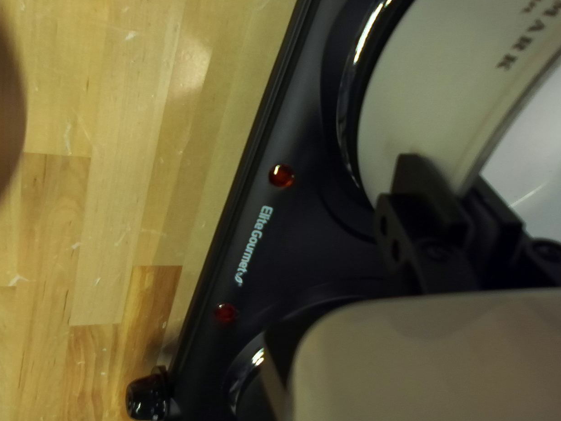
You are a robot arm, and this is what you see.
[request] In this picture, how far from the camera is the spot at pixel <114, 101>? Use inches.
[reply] ~9.7 inches
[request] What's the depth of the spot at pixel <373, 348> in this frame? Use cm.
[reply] ~7.2 centimeters
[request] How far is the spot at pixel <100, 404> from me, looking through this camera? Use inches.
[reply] ~15.2 inches
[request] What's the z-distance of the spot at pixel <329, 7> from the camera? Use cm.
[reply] ~20.6 centimeters
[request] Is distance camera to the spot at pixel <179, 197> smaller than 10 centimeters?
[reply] No
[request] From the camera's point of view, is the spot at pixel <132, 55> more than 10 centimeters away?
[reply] Yes
